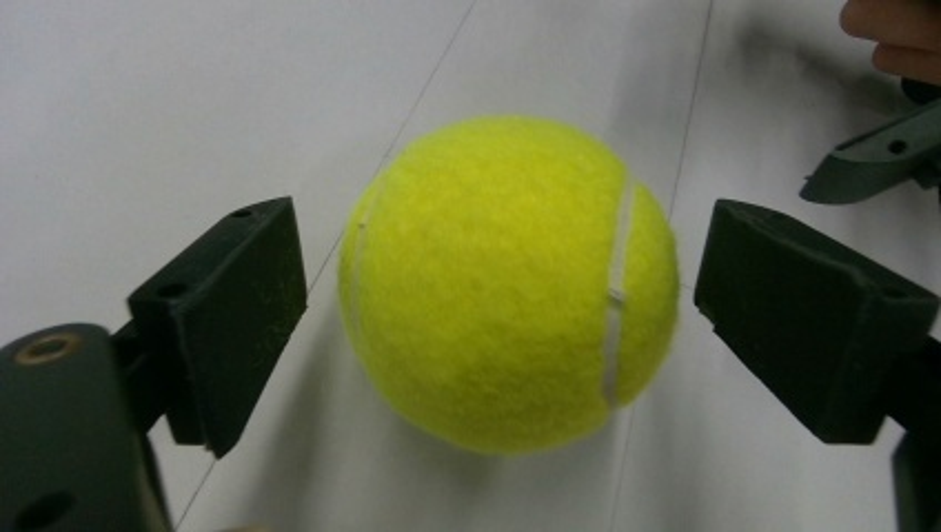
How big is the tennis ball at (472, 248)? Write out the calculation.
Real size ≈ 5.7 cm
Edges: (391, 161), (619, 404)
Size in the image = √((619 - 391)² + (404 - 161)²) = 333 px
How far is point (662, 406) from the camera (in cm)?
13.3
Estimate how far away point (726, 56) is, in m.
0.205
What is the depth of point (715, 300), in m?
0.094
